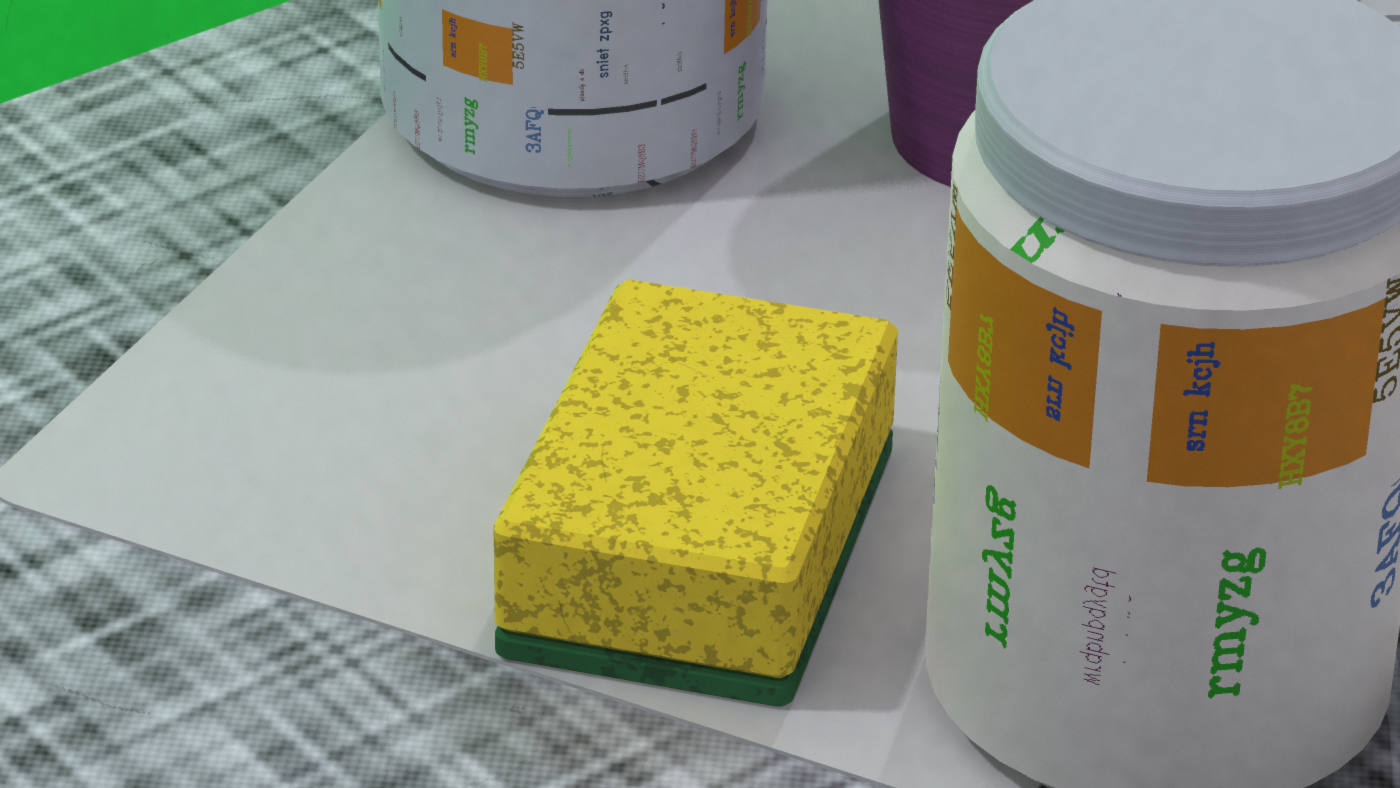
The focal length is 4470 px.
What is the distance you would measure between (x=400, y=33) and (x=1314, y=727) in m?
0.284

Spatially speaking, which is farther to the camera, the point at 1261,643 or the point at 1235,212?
the point at 1261,643

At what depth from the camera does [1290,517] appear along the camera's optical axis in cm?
76.9

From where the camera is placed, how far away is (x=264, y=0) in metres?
1.514

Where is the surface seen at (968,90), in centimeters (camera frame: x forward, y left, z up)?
(96.7, -5.8, 6.6)

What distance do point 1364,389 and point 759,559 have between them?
122 millimetres

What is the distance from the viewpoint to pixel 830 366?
2.860 feet

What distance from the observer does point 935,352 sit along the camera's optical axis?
36.74 inches

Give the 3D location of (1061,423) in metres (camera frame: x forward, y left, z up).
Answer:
(0.764, -0.062, -0.005)

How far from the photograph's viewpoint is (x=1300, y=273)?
74.4 cm

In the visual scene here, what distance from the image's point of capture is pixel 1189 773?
0.798 m

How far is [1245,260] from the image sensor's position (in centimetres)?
74.0

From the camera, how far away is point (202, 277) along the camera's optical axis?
95.4 centimetres

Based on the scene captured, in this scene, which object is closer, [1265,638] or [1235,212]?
[1235,212]

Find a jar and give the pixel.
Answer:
(1172, 394)

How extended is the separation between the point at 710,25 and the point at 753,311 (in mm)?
100

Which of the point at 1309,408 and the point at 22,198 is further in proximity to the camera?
the point at 22,198

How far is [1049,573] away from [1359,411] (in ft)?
0.203
